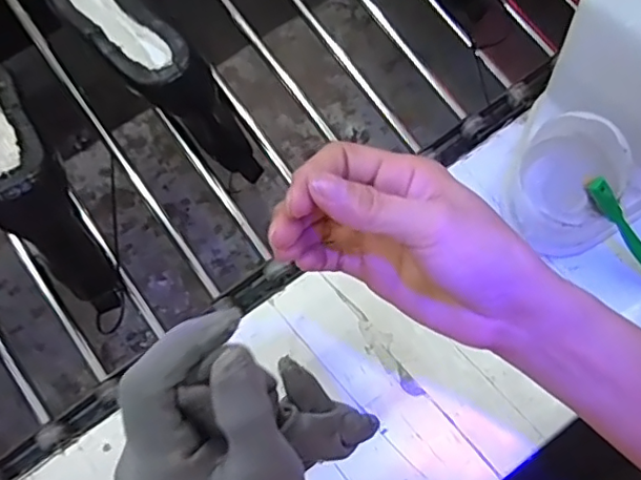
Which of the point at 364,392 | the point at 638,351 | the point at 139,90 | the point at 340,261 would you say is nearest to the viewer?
the point at 638,351

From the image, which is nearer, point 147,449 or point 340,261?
point 147,449

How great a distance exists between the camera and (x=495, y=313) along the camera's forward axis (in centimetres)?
26.2

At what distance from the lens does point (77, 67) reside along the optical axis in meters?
0.816

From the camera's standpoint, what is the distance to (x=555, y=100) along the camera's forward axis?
491 millimetres

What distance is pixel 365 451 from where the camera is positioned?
0.470m

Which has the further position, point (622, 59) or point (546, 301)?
point (622, 59)

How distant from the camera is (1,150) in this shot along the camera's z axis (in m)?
0.532

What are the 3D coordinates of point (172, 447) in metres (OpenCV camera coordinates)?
(-0.055, 0.081, 0.243)

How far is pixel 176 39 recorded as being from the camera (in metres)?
0.567

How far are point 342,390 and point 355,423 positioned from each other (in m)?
0.146

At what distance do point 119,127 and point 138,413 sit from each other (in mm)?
659

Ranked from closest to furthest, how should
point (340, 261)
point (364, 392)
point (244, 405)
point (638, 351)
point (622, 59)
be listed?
point (244, 405)
point (638, 351)
point (340, 261)
point (622, 59)
point (364, 392)

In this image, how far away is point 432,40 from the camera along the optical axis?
0.627 m

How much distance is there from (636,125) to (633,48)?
0.203ft

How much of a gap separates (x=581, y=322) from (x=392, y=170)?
0.112 m

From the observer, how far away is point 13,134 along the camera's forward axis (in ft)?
1.797

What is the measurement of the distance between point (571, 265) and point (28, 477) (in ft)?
1.524

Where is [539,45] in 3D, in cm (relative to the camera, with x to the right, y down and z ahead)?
(21.6, -18.9, 59.1)

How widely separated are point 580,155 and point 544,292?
274 mm

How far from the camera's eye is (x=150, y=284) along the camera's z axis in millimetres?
760

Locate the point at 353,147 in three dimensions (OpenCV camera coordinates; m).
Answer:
(0.017, -0.041, 0.284)

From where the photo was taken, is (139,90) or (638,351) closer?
(638,351)
